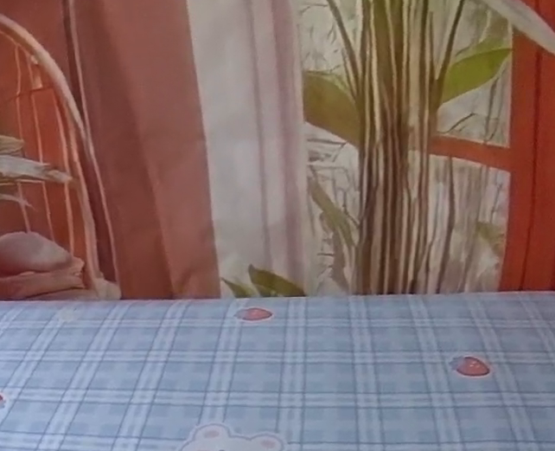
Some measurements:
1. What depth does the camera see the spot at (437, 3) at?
0.542 metres
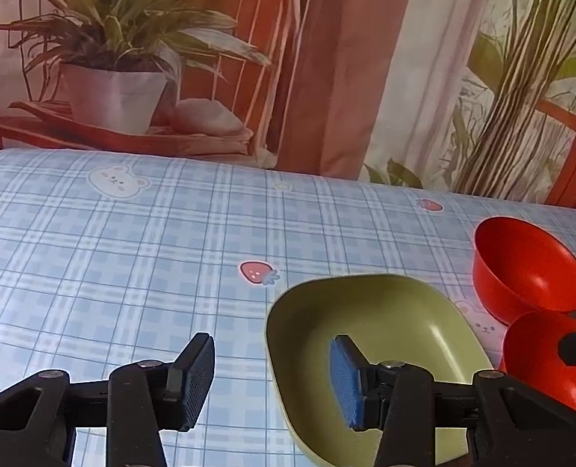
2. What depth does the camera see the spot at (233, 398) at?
0.270 metres
